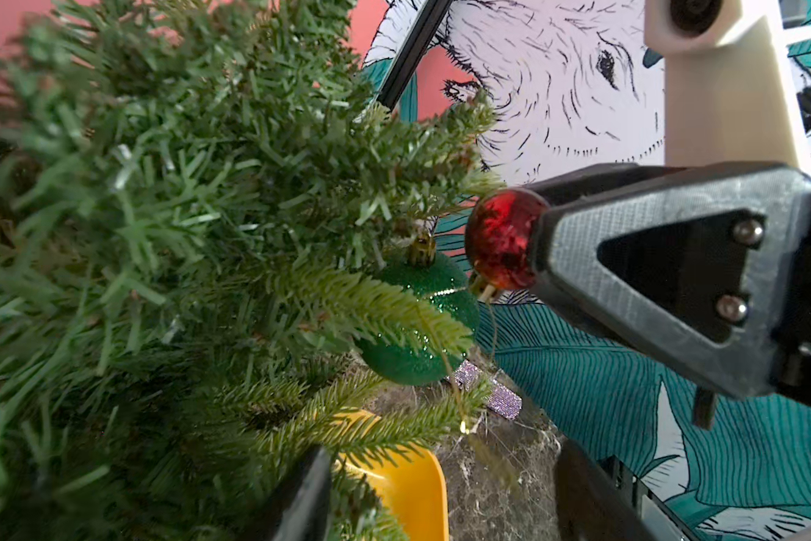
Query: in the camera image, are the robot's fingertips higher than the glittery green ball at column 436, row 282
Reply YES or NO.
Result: NO
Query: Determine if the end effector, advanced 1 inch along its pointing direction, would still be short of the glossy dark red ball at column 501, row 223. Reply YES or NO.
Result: YES
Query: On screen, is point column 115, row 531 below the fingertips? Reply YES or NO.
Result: YES
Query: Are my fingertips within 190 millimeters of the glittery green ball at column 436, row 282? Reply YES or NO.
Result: YES
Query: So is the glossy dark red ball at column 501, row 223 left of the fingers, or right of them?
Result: right
